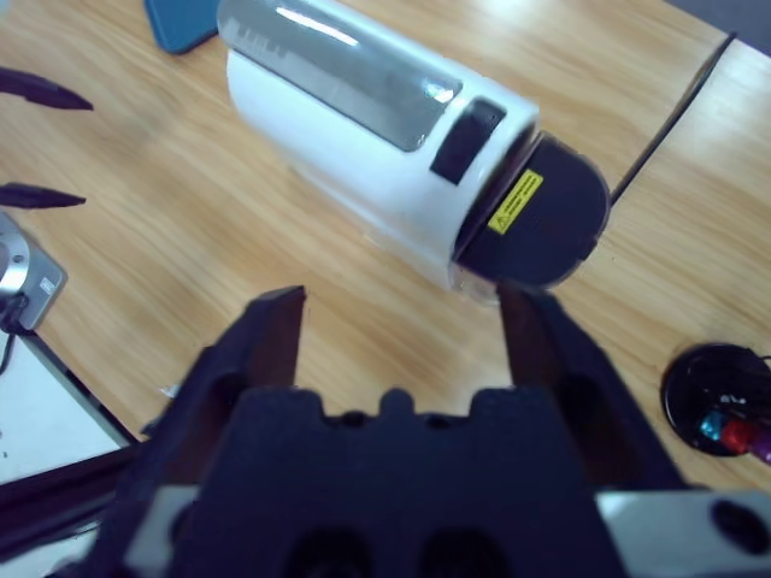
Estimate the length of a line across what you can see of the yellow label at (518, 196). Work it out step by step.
Real size ~ 4.6 cm
Opposite edges: (494, 230), (535, 174)
Size in pixels = sqrt((535 - 494)**2 + (230 - 174)**2) = 69 px
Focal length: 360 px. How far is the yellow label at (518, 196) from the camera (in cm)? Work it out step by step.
Distance from the camera = focal length * real size / size in pixels = 360 * 4.6 / 69 = 24.0 cm
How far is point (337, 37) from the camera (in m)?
0.21
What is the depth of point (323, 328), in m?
0.43
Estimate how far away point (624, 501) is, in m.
0.05
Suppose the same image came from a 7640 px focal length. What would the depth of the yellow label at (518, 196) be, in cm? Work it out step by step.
Distance from the camera = focal length * real size / size in pixels = 7640 * 4.6 / 69 = 509.3 cm
